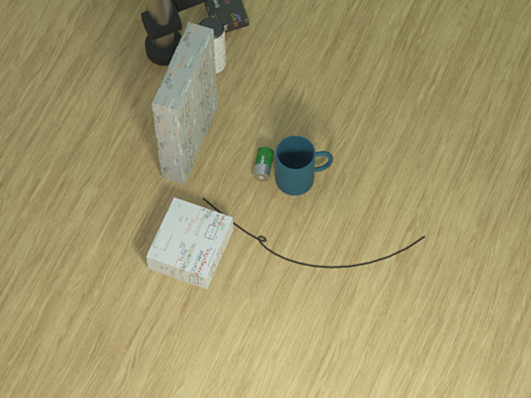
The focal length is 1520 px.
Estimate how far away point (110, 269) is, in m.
2.911
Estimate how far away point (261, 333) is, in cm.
284.8
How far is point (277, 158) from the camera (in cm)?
290.5
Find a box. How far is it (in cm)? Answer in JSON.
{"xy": [186, 103], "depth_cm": 279.7}
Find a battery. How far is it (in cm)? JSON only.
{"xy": [263, 163], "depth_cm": 298.0}
